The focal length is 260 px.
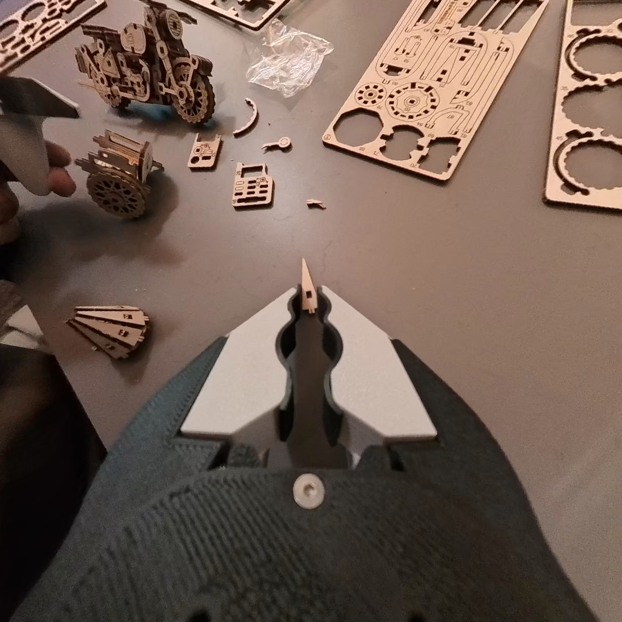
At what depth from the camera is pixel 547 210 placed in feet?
0.479

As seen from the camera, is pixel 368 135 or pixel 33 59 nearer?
pixel 368 135

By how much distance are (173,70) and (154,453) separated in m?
0.246

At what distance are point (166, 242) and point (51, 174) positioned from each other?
76 millimetres

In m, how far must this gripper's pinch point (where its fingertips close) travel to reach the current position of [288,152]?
0.108

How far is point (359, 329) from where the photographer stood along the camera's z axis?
0.098 m

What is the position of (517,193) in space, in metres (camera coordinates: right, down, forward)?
(0.120, -0.068, 0.152)

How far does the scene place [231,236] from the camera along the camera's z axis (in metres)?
0.178

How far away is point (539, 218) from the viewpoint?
0.146 metres

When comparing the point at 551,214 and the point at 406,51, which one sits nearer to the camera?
the point at 551,214

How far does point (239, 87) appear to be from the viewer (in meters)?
0.214

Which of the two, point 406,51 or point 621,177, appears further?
point 406,51

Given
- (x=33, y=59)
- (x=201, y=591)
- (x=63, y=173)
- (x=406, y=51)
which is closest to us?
(x=201, y=591)

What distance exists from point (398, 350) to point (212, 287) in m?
0.127

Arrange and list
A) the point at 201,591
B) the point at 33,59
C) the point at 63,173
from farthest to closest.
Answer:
the point at 33,59 → the point at 63,173 → the point at 201,591

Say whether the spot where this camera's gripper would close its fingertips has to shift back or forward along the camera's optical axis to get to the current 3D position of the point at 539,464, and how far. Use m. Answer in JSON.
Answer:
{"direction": "back", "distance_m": 0.035}

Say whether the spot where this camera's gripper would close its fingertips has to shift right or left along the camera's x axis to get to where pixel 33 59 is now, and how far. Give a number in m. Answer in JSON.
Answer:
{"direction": "left", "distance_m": 0.296}

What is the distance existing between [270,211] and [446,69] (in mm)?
156

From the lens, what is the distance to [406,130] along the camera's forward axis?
0.176 metres

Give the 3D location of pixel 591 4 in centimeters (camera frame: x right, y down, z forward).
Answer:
(18.9, -20.7, 17.6)

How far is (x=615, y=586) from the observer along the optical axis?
0.103 meters

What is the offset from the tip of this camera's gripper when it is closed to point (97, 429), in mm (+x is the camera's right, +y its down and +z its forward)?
(-128, 86, 4)

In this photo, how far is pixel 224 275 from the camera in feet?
0.560

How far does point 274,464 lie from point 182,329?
97 mm

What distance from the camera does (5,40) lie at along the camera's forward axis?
0.291 m

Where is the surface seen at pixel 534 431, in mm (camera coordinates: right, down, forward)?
(103, 56, 121)

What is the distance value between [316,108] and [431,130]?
0.280ft
